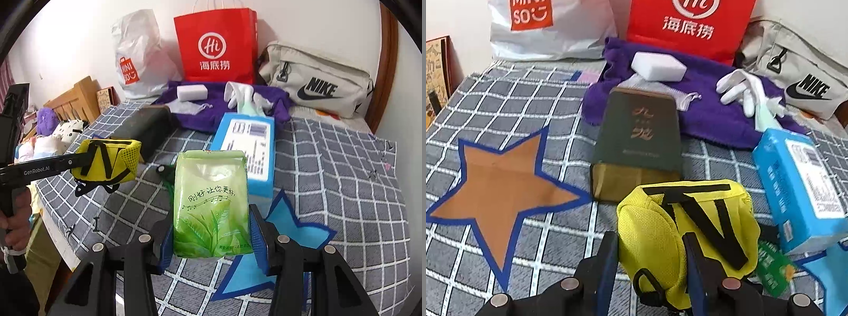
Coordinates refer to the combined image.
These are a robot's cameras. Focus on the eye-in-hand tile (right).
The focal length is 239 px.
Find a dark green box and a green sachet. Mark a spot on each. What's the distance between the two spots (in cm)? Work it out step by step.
Dark green box: at (638, 142), depth ≈ 20.6 cm
Green sachet: at (773, 266), depth ≈ 21.7 cm
Offset across the image ≈ 18.9 cm
Depth offset = 21.7 − 20.6 = 1.1 cm
Distance = √(offset across the image² + depth offset²) = √(18.9² + 1.1²) = 18.9 cm
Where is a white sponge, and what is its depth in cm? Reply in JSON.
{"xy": [659, 66], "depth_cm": 34.5}
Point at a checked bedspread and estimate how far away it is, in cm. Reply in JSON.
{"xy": [460, 277], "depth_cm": 15.1}
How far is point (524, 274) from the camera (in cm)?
17.3
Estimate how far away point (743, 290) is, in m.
0.069
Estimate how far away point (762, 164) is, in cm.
29.2
